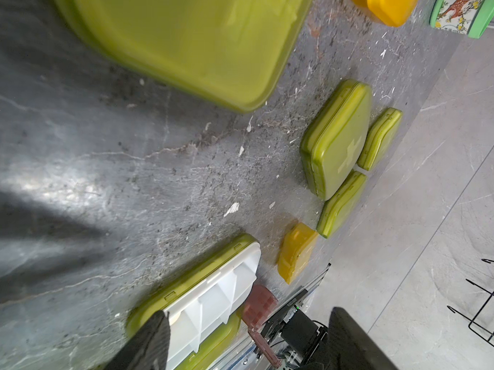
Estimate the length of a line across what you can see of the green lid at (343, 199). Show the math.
Physical size ≈ 10.1 cm
Edges: (321, 234), (361, 173)
Apparent size = √((361 - 321)² + (234 - 173)²) = 73 px
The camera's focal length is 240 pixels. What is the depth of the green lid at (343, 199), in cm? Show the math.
Distance from the camera = focal length · physical size / apparent size = 240 · 10.1 / 73 = 33.2 cm
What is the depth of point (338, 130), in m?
0.167
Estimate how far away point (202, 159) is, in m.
0.109
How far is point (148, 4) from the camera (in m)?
0.049
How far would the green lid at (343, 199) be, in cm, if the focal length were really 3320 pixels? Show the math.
Distance from the camera = focal length · physical size / apparent size = 3320 · 10.1 / 73 = 459.3 cm
